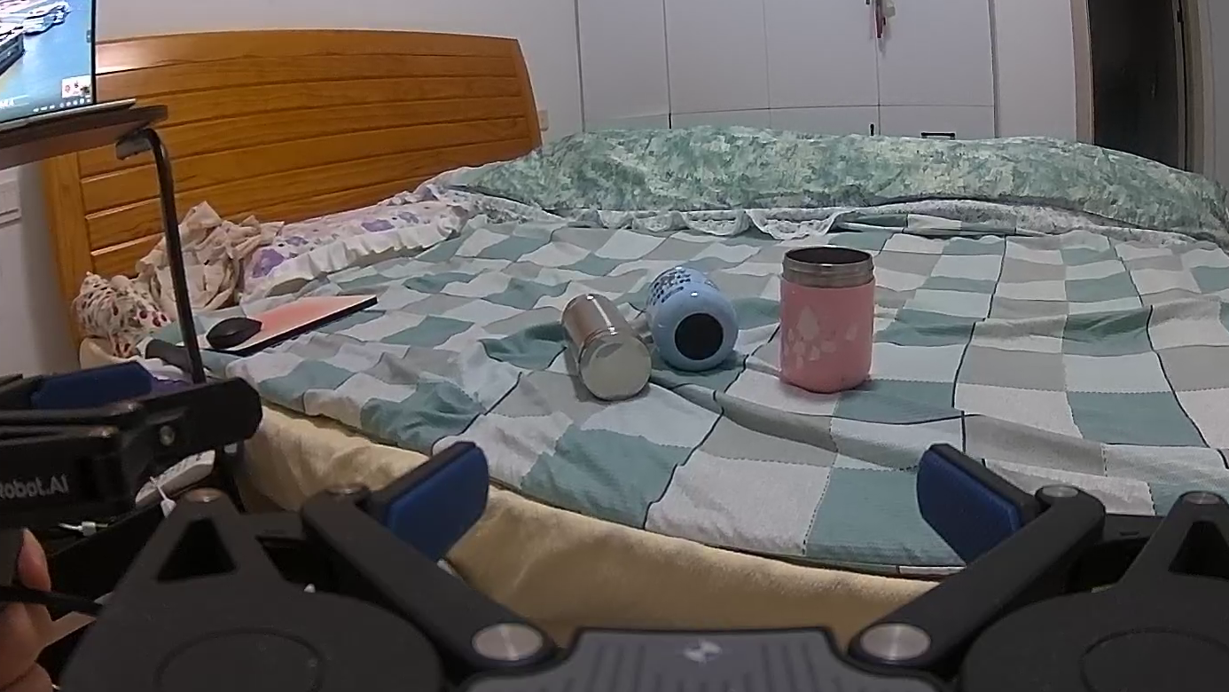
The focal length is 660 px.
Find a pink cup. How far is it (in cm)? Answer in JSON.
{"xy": [825, 318], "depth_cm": 53.5}
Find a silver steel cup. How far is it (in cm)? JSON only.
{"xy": [605, 345], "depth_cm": 55.7}
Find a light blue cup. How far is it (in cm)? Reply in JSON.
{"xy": [691, 318], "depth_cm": 60.2}
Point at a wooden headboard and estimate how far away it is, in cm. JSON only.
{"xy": [304, 114], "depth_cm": 145.4}
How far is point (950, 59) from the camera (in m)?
2.129
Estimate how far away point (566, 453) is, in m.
0.448
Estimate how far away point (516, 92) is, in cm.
230.0
